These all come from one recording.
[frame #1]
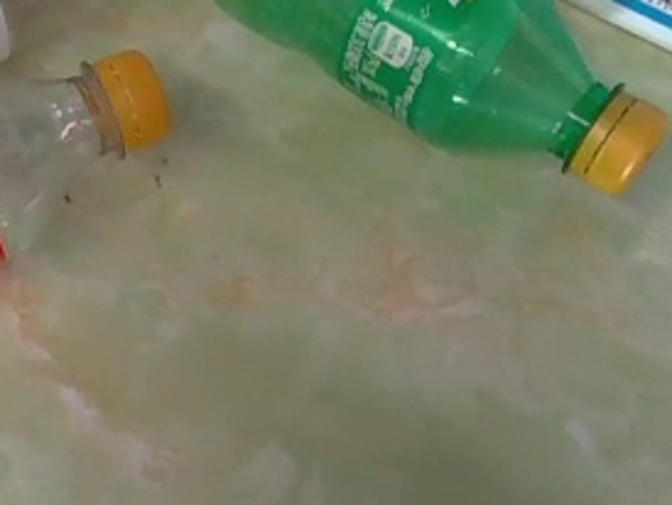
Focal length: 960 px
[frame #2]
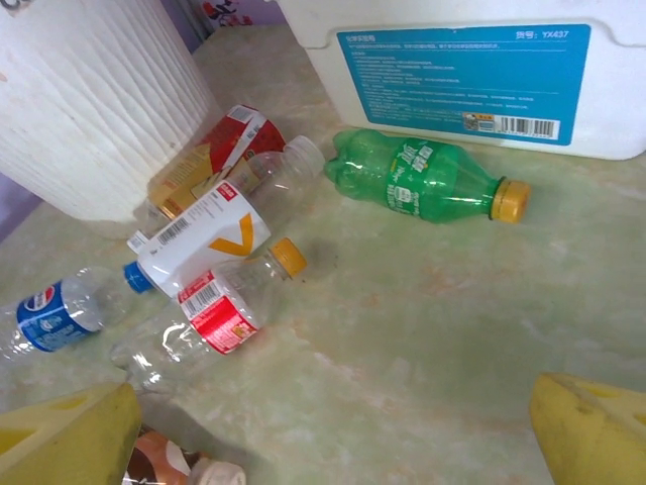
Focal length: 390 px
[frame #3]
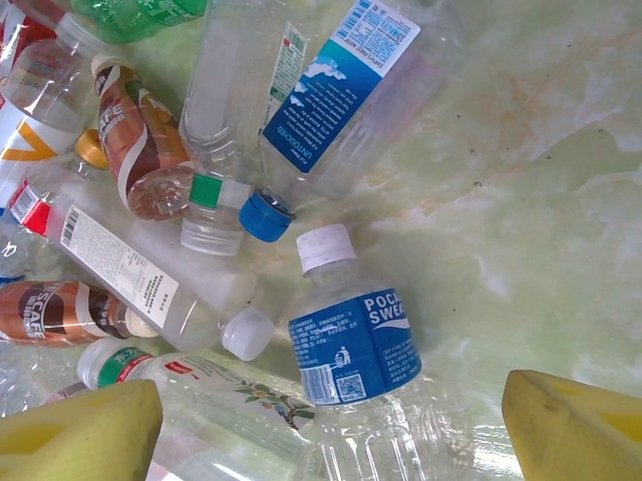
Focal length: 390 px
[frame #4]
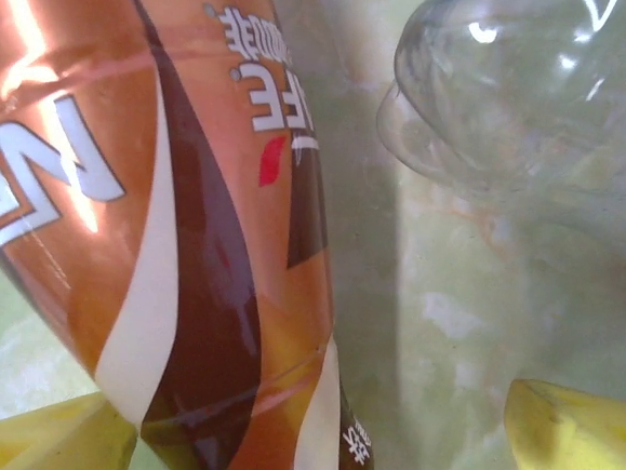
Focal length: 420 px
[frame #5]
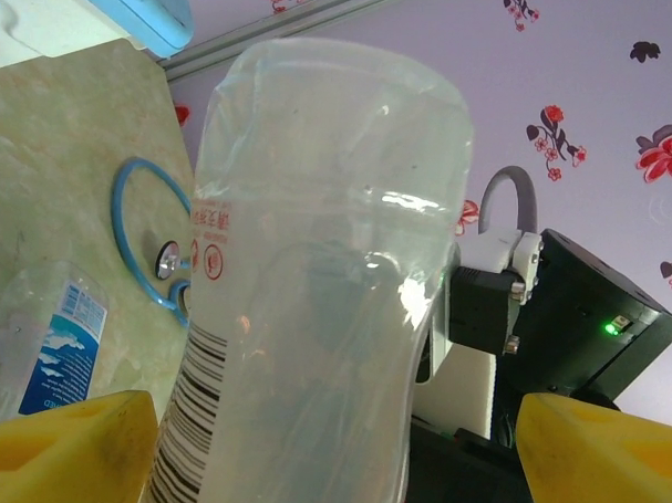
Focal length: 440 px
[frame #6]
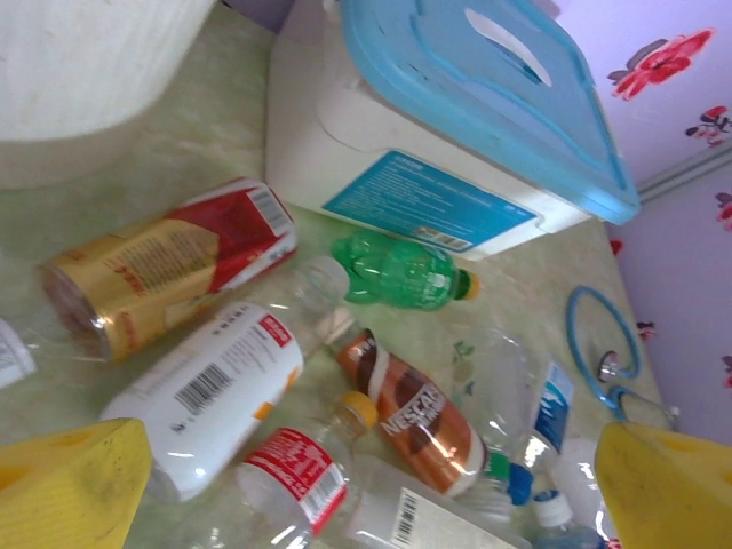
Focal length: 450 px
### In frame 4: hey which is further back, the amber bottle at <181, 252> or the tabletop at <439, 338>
tabletop

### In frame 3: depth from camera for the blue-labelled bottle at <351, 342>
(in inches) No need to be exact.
7

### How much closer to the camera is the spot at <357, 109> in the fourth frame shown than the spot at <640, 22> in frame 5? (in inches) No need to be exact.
22

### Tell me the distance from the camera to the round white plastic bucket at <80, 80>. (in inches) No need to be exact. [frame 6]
8

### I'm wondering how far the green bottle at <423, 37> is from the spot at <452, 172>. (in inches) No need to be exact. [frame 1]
2

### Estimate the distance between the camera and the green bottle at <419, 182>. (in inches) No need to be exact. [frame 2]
11

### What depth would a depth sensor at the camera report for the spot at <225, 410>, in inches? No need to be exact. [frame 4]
2

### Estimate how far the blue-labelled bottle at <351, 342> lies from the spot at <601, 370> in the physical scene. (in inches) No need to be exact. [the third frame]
5

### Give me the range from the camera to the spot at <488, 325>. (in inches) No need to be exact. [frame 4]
4

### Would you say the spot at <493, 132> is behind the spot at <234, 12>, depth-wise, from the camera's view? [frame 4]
Yes

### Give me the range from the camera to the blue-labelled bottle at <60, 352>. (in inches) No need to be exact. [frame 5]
10

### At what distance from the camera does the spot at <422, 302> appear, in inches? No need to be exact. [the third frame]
9

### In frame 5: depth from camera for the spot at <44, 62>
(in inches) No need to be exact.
16

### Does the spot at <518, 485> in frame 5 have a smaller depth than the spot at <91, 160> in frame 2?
Yes

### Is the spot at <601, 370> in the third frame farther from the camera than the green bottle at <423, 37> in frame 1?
No

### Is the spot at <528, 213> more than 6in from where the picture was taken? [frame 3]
Yes

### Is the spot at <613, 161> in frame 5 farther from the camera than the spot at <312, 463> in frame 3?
Yes

